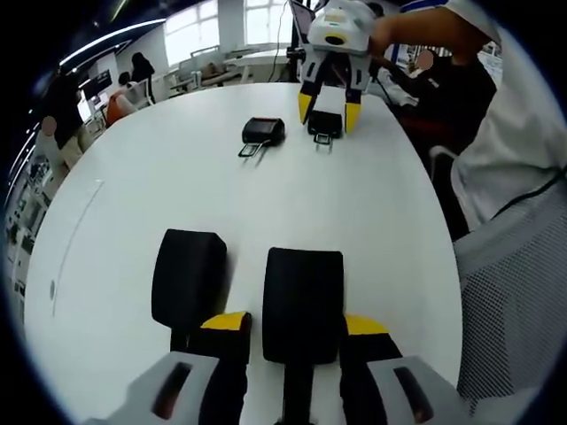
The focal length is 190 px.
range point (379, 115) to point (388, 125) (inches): 2
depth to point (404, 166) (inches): 9
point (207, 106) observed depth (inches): 14
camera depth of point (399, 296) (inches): 5
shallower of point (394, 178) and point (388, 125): point (394, 178)
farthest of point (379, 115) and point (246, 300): point (379, 115)
